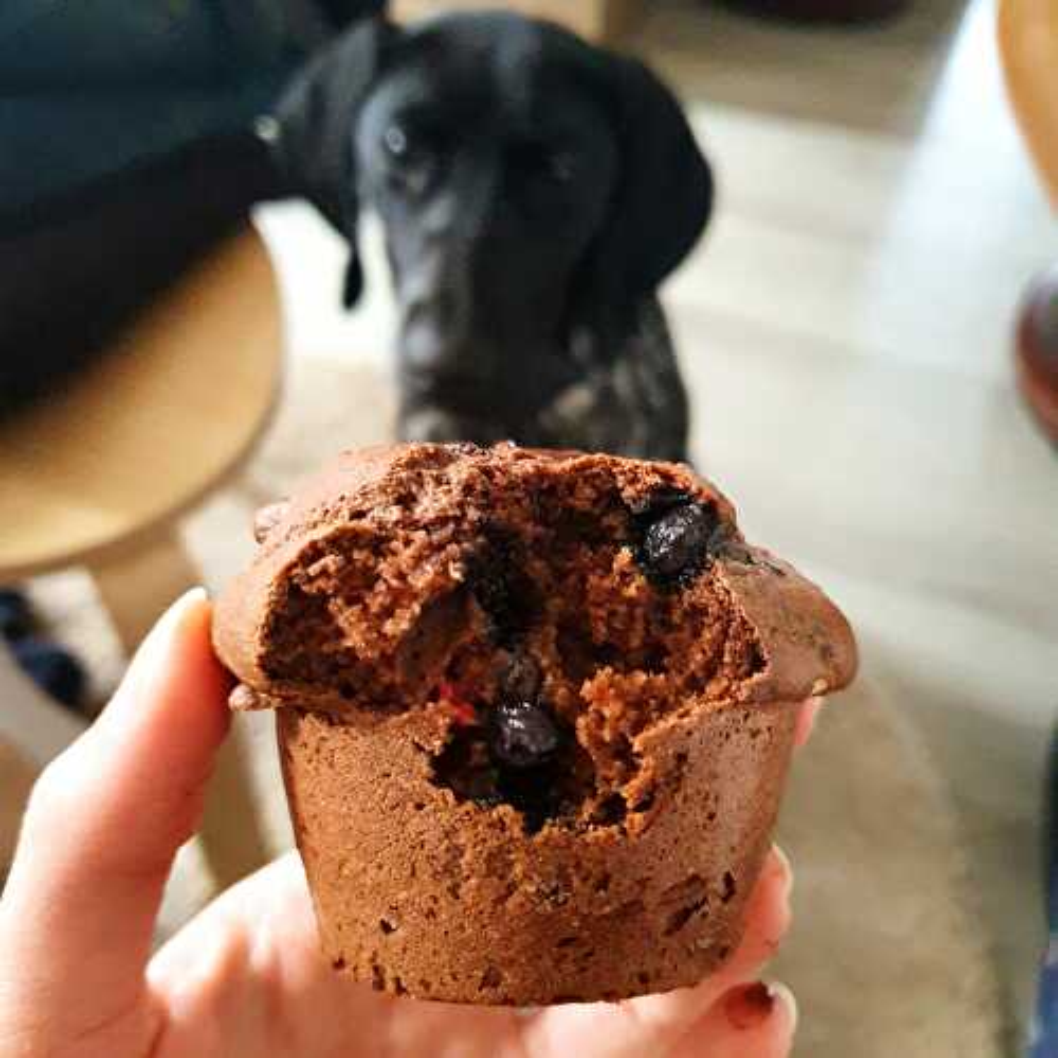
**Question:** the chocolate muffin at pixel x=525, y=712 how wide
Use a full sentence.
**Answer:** The estimated width of the chocolate muffin at pixel x=525, y=712 is 72 mm.

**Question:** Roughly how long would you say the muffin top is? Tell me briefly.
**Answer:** End to end, the muffin top spans about 71 mm.

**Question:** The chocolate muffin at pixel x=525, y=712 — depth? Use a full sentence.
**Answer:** Seen from the camera, the chocolate muffin at pixel x=525, y=712 lies at a depth of 210 mm.

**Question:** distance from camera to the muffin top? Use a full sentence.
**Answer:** In camera coordinates, the muffin top has a depth of 220 mm.

